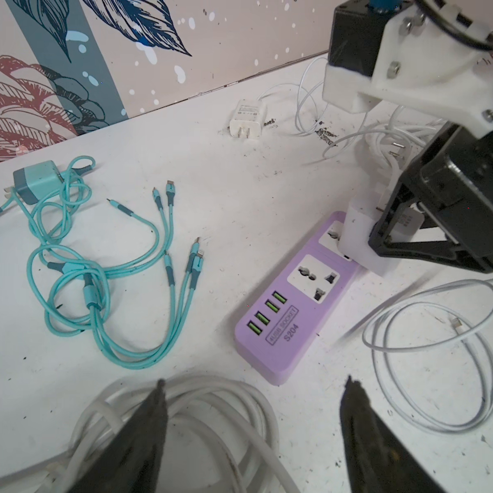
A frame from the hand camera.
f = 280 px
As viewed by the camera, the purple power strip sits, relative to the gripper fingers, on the right.
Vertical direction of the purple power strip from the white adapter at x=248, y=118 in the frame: down
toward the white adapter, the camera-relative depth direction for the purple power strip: farther
